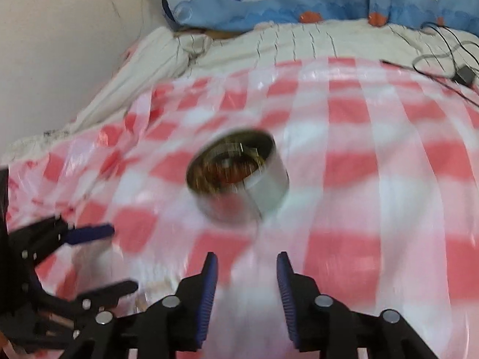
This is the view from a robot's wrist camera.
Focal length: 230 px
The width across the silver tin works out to three inches.
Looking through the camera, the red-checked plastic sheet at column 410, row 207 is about six inches away.
